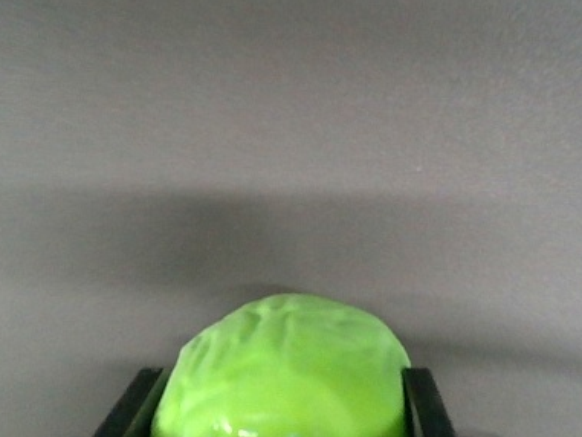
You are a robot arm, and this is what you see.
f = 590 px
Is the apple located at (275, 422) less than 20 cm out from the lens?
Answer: yep
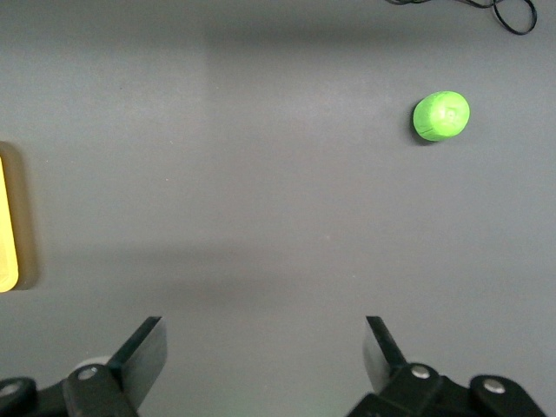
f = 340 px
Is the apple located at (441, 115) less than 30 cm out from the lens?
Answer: nope
